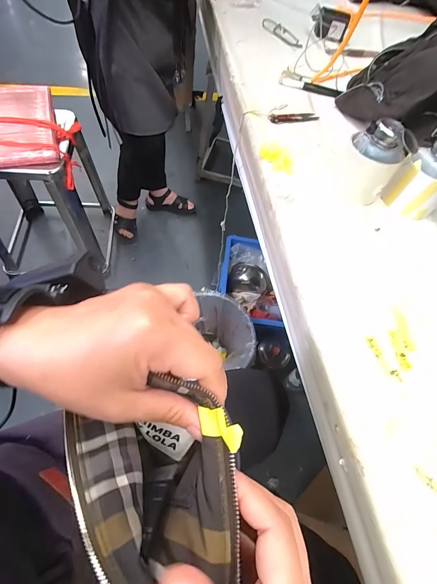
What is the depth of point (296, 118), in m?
0.56
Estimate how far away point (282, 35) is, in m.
0.74
